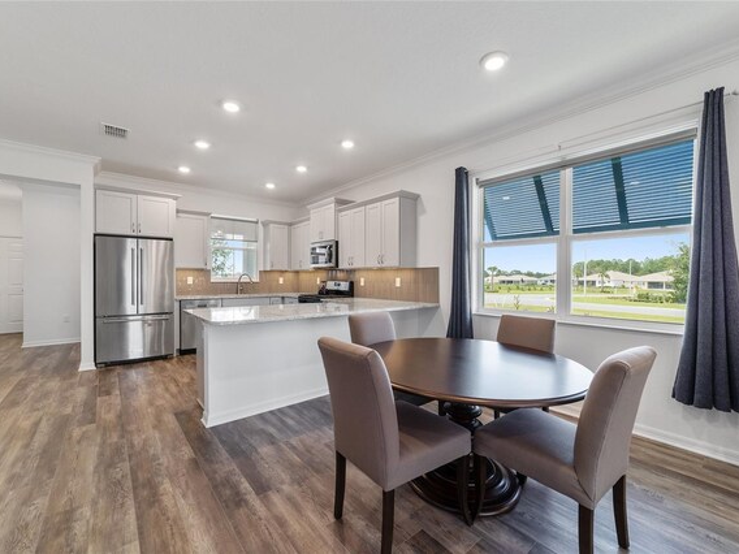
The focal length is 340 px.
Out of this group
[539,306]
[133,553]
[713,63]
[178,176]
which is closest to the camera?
[133,553]

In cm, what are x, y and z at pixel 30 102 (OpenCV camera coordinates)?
(-285, -147, 286)

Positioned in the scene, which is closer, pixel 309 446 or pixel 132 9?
pixel 132 9

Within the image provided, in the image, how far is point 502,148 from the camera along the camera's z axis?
3.45 m

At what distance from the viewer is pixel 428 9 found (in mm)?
1871

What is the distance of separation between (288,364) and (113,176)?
13.2 feet

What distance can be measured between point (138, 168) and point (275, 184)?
1830mm

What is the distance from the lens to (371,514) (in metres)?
1.78

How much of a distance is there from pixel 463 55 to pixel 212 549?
3133 mm

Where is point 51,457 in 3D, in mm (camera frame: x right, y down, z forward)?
(-2146, 1217, 2287)

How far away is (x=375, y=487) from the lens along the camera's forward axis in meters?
2.01

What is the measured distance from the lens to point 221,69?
2.41 meters

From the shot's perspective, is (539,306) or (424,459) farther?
(539,306)

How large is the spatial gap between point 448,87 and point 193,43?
1814mm

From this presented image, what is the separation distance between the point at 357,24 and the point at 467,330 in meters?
2.85

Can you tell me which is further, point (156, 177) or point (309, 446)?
point (156, 177)

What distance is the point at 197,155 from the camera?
13.6ft

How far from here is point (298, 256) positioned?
6.39m

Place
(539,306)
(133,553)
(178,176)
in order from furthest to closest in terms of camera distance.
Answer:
1. (178,176)
2. (539,306)
3. (133,553)

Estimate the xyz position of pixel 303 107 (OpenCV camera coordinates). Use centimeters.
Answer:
(-58, -149, 296)

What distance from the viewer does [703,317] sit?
218 cm

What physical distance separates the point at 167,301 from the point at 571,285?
5110 mm

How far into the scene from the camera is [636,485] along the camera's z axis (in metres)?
1.99
